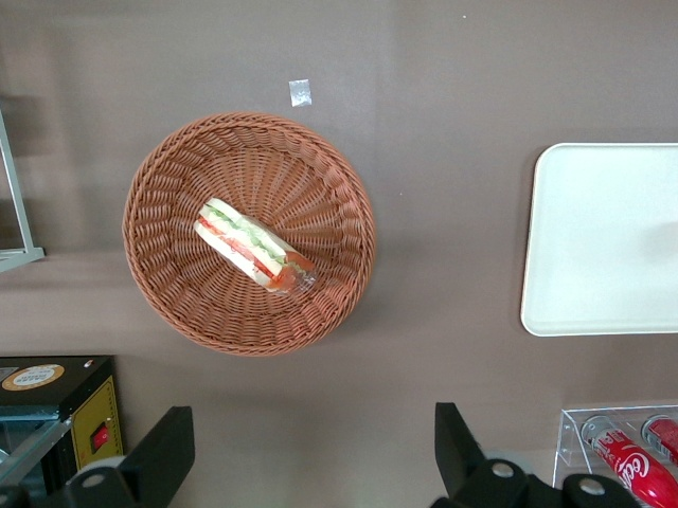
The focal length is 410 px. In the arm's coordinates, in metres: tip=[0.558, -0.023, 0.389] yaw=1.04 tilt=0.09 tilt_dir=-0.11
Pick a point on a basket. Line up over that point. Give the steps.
Basket: at (271, 168)
Spot straight below the gripper: (319, 229)
Offset right in the picture ≈ -0.057 m
Offset up in the picture ≈ 0.077 m
Picture right, in the arm's axes = (cos(yaw), sin(yaw)) = (cos(1.04), sin(1.04)) = (0.506, 0.862)
Picture up, in the arm's axes = (-sin(yaw), cos(yaw)) = (-0.862, 0.506)
Move = offset right · picture right + offset up · picture up = -0.057 · (0.506, 0.862) + 0.077 · (-0.862, 0.506) = (-0.095, -0.010) m
New position = tip + move = (0.558, -0.023) + (-0.095, -0.010) = (0.463, -0.033) m
Distance to move = √((-0.095)² + (-0.010)²) = 0.096 m
Lined up before moving (within 0.02 m)? 0.096 ≥ 0.02, so no
